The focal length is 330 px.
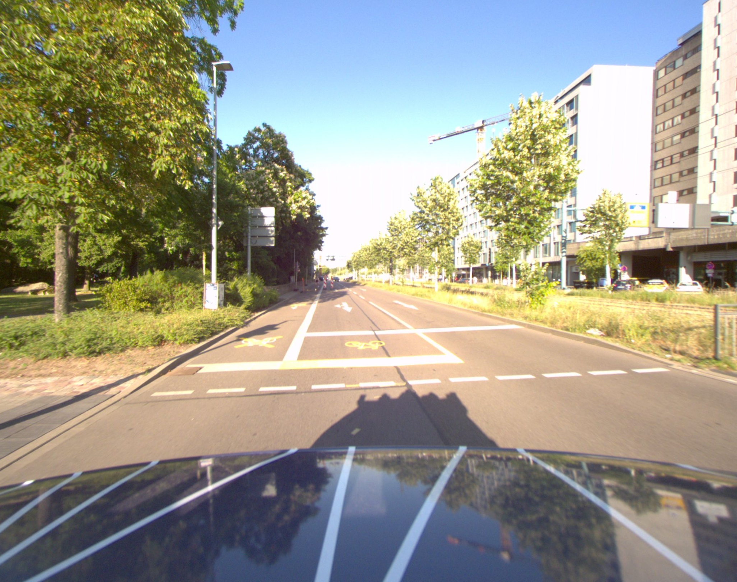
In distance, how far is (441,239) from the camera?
67.1 ft

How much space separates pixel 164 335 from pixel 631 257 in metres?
54.7

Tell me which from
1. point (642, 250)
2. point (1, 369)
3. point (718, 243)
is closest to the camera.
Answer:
point (1, 369)

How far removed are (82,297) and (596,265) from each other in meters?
51.5

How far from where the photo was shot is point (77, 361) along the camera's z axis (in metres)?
5.33

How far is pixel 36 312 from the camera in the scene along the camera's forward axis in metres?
13.4

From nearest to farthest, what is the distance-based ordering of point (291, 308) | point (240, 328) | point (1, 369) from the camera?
1. point (1, 369)
2. point (240, 328)
3. point (291, 308)

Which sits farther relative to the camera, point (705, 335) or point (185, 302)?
point (185, 302)

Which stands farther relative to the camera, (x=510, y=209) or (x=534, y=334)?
(x=510, y=209)

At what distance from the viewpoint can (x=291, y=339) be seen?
8594 mm

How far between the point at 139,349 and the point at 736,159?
6104 centimetres

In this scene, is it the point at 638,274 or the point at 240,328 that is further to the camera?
the point at 638,274

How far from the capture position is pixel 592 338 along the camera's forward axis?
768 cm

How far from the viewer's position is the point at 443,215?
20142 millimetres

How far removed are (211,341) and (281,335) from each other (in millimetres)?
1872

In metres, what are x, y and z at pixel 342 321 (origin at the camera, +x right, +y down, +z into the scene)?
(-0.96, 1.09, 11.71)

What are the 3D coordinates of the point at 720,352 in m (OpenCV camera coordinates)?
(5.23, 0.91, 5.21)

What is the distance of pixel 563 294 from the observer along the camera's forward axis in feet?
80.2

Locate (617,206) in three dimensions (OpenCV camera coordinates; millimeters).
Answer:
(16093, -5526, 22040)

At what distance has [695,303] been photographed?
1617cm

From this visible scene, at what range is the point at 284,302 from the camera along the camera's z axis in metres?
19.6

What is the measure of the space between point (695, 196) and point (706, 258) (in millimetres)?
17858

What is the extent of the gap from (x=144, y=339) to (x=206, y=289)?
459cm
